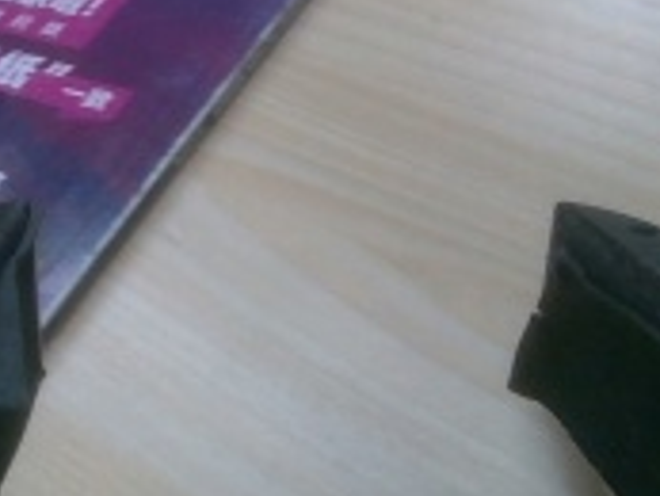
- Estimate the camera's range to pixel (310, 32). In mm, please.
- The depth is 213 millimeters.
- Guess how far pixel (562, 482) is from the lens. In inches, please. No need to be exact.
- 6 inches, roughly.
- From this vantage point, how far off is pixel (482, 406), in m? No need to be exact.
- I'd estimate 0.16 meters.
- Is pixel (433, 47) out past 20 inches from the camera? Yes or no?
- no
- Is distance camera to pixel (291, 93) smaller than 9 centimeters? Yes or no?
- no
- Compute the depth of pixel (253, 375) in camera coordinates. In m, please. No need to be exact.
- Close to 0.16 meters.
